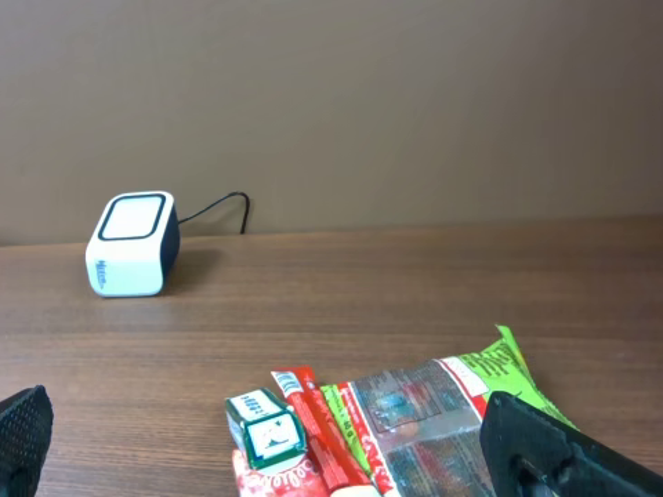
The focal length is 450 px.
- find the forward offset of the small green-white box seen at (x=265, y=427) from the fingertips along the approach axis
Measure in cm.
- ~13.1 cm
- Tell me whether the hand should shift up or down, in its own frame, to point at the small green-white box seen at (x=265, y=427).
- down
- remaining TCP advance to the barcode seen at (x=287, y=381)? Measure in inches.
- ~7.4 in
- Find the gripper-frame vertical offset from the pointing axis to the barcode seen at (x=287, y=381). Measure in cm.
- down: 15.7 cm
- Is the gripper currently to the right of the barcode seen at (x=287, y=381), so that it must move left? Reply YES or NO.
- NO
